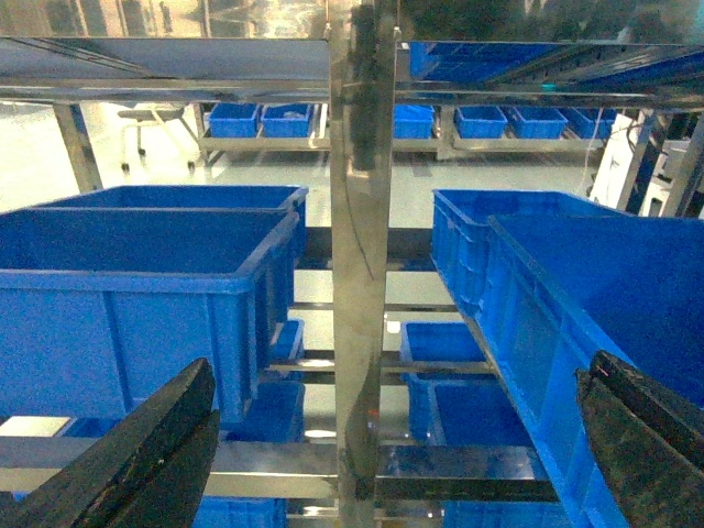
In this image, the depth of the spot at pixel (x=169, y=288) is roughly 0.407 metres.
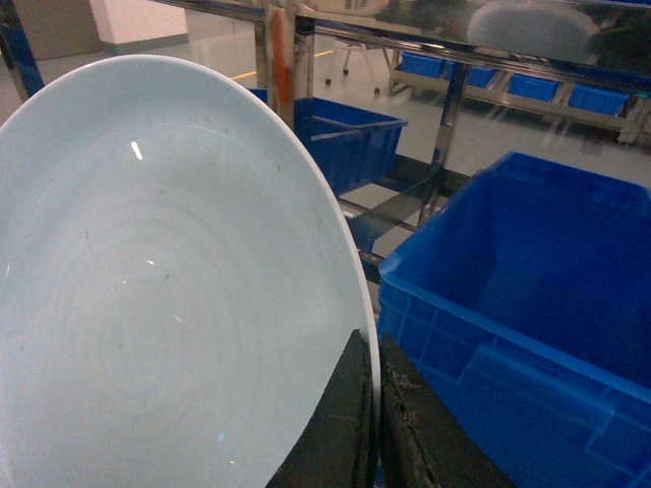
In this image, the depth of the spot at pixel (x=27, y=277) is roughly 0.147 metres.
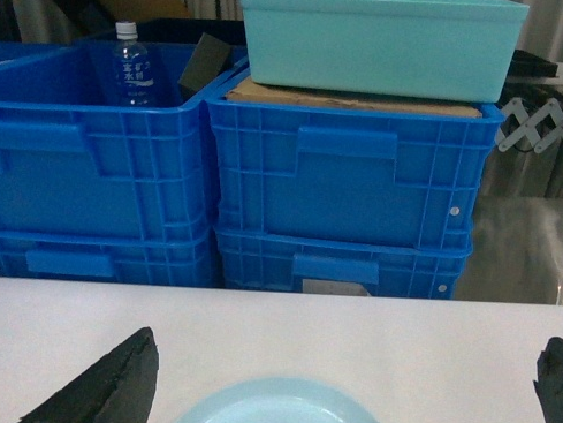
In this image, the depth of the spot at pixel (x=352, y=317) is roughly 0.499 metres.
